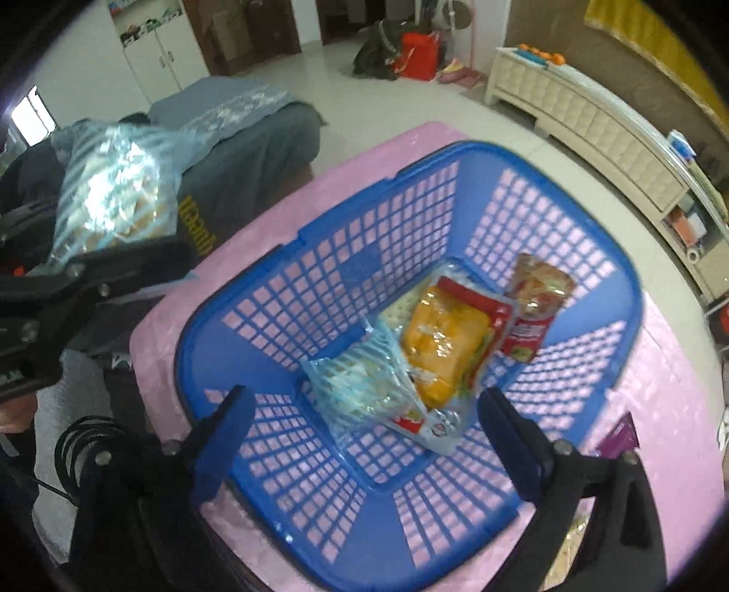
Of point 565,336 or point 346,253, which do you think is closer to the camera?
point 346,253

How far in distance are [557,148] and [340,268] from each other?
55.84 inches

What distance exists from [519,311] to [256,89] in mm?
721

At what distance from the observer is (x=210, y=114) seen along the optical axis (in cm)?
43.4

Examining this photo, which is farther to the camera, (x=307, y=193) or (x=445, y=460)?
(x=307, y=193)

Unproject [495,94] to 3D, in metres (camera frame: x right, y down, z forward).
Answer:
(0.664, -1.106, 1.000)

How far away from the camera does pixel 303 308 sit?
0.169 meters

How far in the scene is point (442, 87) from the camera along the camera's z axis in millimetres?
1164

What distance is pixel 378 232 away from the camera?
166 mm

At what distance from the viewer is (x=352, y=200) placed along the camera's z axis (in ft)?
0.446

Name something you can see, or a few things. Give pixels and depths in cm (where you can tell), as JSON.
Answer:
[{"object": "blue-striped clear snack bag", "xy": [365, 387]}, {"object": "blue basket", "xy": [319, 255], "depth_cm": 14.5}]

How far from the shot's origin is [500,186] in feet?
0.581

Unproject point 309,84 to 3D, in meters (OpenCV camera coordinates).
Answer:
(-0.345, -1.369, 1.269)

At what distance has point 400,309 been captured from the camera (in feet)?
0.735

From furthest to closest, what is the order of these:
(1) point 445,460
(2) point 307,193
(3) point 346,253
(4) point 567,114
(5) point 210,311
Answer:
(4) point 567,114, (2) point 307,193, (1) point 445,460, (3) point 346,253, (5) point 210,311

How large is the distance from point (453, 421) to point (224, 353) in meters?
0.163

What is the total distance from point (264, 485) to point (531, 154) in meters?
1.348

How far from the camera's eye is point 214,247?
1.695 feet
